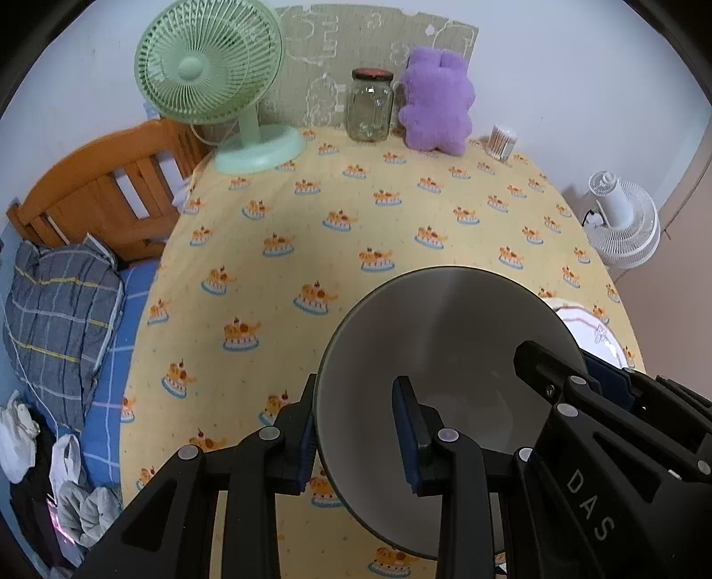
[request] I'm wondering how far the surface at [275, 183] is from the surface at [220, 290]. Tell me briefly.
[reply] approx 19.4 centimeters
[request] Tell me how far into the scene the surface at [275, 183] sits, measured from the camera. Tell me briefly.
[reply] Looks like 36.4 centimeters.
[request] Which is closer: the surface at [365, 268], the surface at [264, 455]? Tell me briefly.
[reply] The surface at [264, 455].
[request] How far from the camera would you say the surface at [323, 447] is? Tell me briefly.
[reply] The depth is 8.3 centimeters.
